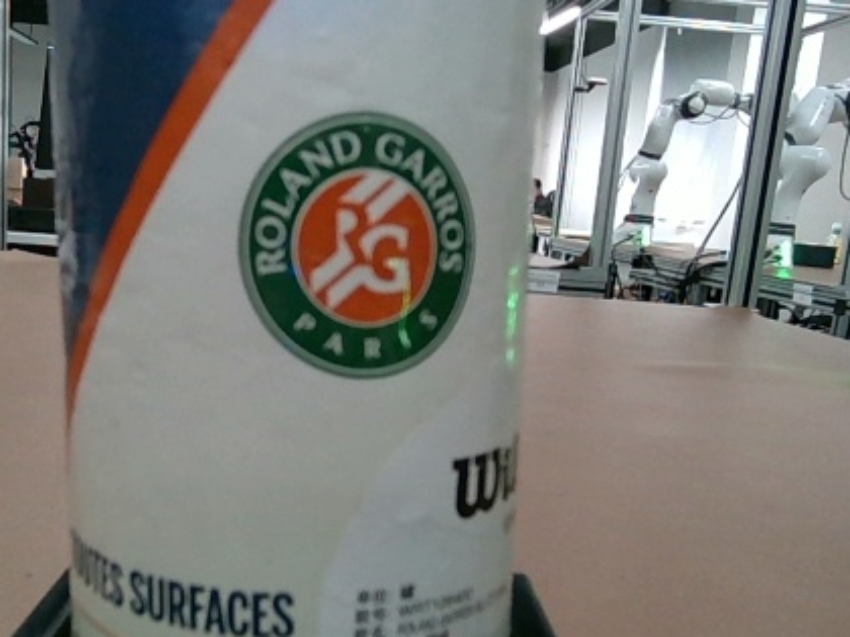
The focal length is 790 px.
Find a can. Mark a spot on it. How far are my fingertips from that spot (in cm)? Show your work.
Where the fingertips would meet: at (296, 628), depth: about 16.4 cm
Can: at (296, 61), depth: about 9.5 cm
Ahead = object depth - fingertip depth = 9.5 - 16.4 = -6.9 cm
Right of the fingertips: about 0.4 cm
Down from the fingertips: about -9.5 cm
Total distance = sqrt(ahead^2 + right^2 + down^2) = sqrt((-6.9)^2 + 0.4^2 + (-9.5)^2) = 11.7 cm
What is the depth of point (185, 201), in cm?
9.8
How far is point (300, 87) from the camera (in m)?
0.095
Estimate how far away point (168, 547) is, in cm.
10.5
